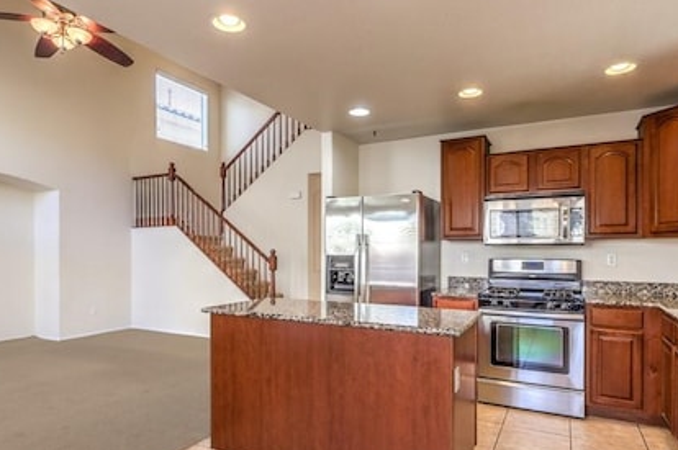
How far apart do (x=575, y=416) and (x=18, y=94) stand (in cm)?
730

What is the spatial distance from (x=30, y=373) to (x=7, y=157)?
2888 millimetres

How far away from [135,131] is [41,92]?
5.01 ft

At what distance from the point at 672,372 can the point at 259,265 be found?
561 centimetres

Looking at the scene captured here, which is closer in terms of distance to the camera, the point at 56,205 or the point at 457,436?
the point at 457,436

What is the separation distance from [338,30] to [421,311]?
5.75 feet

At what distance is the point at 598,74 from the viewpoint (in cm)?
319

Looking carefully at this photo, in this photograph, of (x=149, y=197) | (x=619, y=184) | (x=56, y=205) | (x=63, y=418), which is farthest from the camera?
(x=149, y=197)

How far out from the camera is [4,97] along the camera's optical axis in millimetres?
5509

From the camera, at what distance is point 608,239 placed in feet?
13.1

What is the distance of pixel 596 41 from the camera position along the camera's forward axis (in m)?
2.70

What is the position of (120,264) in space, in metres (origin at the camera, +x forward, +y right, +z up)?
(6.86, -3.57, -0.65)

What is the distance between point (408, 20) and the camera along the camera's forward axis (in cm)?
245

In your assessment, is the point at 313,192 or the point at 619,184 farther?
the point at 313,192

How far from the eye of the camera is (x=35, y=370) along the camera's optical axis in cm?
444

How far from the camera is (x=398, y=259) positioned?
4163mm

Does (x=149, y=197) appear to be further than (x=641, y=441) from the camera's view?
Yes

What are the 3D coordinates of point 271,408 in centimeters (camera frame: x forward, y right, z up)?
(252, -41, -111)

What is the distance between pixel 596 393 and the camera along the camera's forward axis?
10.7ft

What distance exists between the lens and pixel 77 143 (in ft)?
20.9

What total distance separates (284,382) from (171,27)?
219 centimetres

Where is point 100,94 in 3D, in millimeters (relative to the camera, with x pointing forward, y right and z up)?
(6766, -3774, 2054)

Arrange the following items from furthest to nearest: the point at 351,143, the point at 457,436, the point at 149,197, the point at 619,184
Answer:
the point at 149,197
the point at 351,143
the point at 619,184
the point at 457,436
